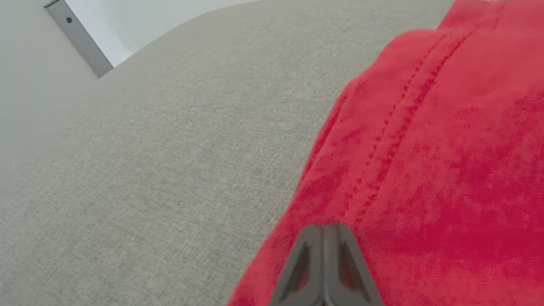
(1) Point (x=51, y=303) and point (x=37, y=198): which of them is farther from the lens?
[A] point (x=37, y=198) [B] point (x=51, y=303)
Solution: [A]
(2) How far apart are point (x=37, y=198) and point (x=15, y=300) in real space, point to point?
[A] 0.345 metres [B] 0.105 metres [C] 0.626 metres [D] 0.190 metres
Solution: [B]
(3) What's the z-distance of point (x=98, y=254) from the camera?
[A] 0.234 metres [B] 0.454 metres
Solution: [A]
(4) Not the pixel distance, the real one: how far is point (x=98, y=254) from point (x=129, y=254)?
[A] 0.051 metres [B] 0.025 metres
Solution: [B]
(5) What's the distance to point (x=129, y=254) from the camera position?
[A] 0.220 metres [B] 0.460 metres
Solution: [A]
(6) At what distance from the camera does point (x=162, y=261) appear?
[A] 0.109 metres [B] 0.201 metres
Solution: [B]
(7) Is point (x=105, y=264) more than 0.3 metres from where the picture was taken?
[A] Yes [B] No
Solution: [B]
(8) Check whether the distance from the camera to point (x=15, y=300) exceeds 0.5 metres.
[A] Yes [B] No
Solution: [B]
